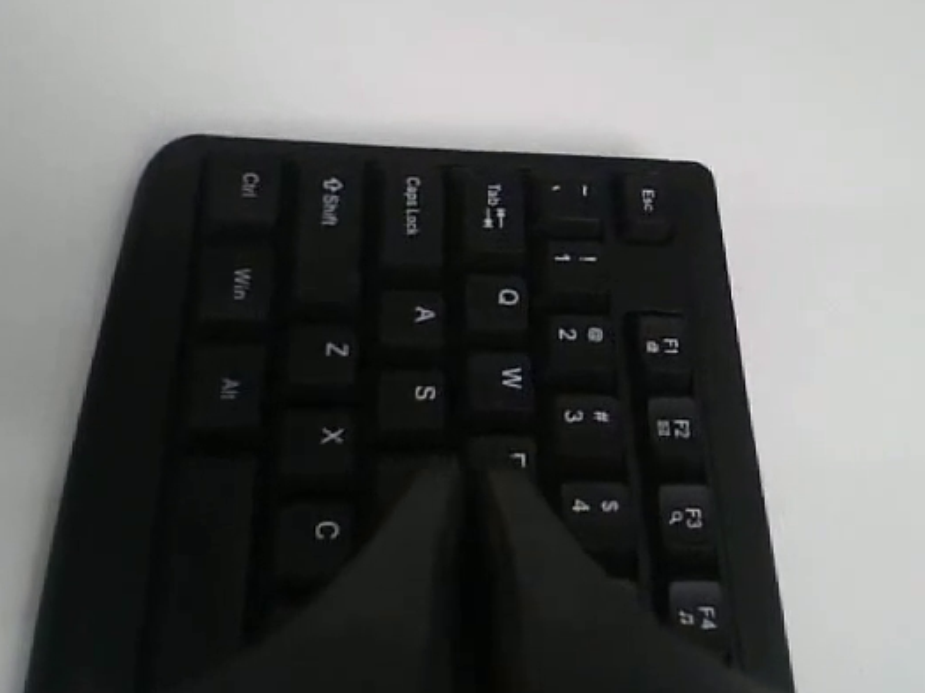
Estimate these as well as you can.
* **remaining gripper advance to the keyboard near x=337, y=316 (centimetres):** 8
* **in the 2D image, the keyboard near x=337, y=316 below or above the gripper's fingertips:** above
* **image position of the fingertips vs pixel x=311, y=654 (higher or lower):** higher
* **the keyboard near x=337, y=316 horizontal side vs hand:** left
